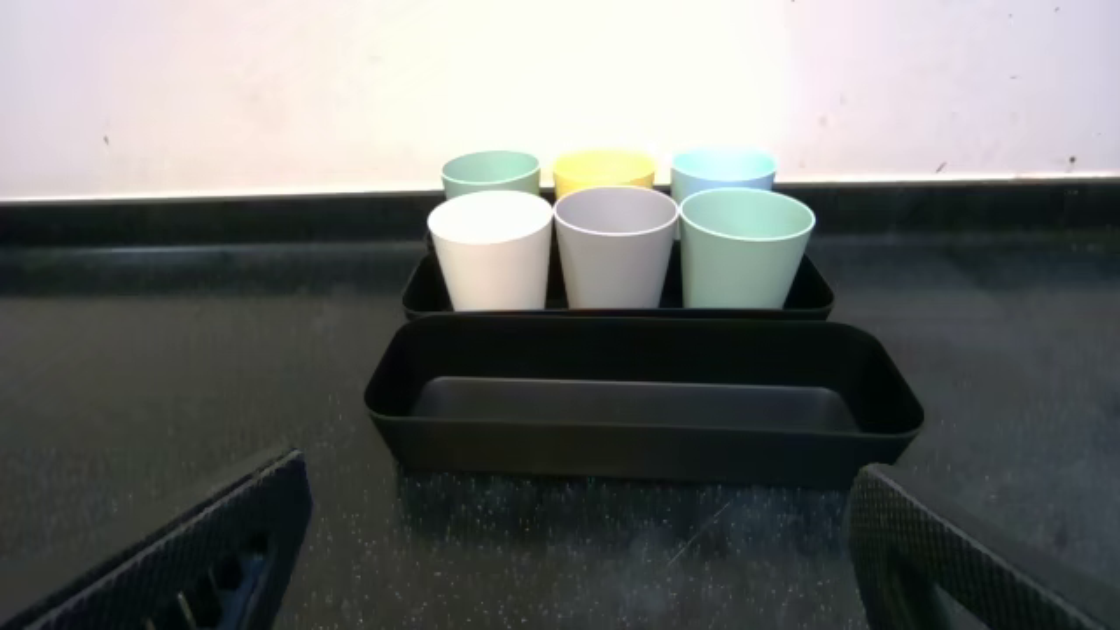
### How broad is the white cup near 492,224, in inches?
2.6in

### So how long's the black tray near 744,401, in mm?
261mm

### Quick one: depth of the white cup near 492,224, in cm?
36.3cm

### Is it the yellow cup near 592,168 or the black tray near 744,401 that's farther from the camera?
the yellow cup

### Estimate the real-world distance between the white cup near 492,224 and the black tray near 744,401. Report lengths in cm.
18.6cm

